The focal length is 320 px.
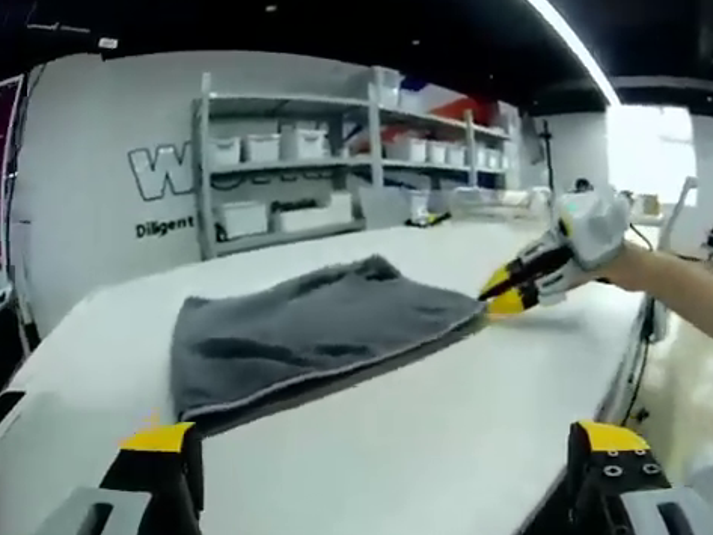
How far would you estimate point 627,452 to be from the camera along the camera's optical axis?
6.0cm

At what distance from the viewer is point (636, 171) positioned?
12.491ft

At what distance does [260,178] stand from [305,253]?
219.8 centimetres

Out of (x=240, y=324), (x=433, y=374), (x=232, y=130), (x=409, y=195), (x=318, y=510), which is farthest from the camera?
(x=409, y=195)

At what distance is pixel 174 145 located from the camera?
7.755 feet

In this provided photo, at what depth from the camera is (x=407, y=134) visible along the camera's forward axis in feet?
13.08

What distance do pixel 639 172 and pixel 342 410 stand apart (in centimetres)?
632.4

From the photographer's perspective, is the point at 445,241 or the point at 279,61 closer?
the point at 445,241

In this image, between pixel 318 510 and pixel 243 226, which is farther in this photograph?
pixel 243 226

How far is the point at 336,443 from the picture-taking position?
18.4 centimetres

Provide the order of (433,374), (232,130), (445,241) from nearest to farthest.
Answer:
(433,374) → (445,241) → (232,130)

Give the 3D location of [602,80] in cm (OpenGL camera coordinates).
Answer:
(343.8, 283.2, -299.9)

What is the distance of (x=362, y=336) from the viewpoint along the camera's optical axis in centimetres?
30.5

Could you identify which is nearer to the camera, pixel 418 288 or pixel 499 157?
pixel 418 288

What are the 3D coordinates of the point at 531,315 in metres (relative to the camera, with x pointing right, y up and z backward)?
(0.213, -0.057, -0.347)

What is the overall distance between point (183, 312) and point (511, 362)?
43.5cm

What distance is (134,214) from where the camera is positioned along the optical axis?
2.22m

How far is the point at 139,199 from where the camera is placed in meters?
2.23

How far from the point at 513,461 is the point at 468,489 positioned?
0.03 m

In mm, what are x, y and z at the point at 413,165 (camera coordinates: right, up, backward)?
(596, 1105, -3275)

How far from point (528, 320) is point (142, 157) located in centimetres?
296.0

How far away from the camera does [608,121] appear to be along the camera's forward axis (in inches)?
160.49

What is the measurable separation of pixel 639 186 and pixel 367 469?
6325 mm
